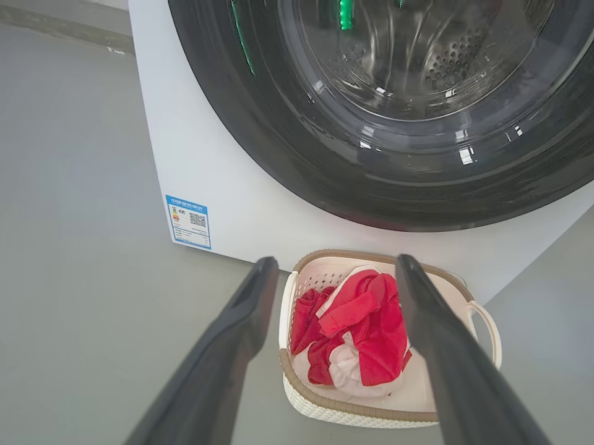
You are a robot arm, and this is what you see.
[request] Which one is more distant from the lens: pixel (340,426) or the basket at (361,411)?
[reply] Pixel (340,426) is deeper.
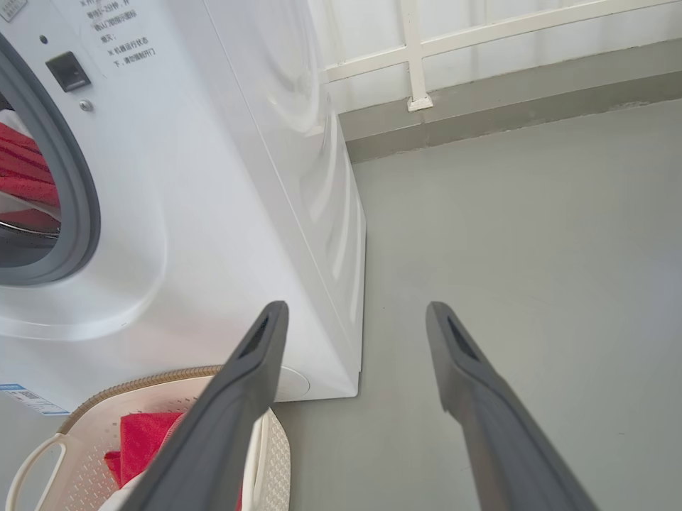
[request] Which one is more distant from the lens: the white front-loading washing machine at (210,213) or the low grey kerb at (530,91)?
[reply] The low grey kerb is deeper.
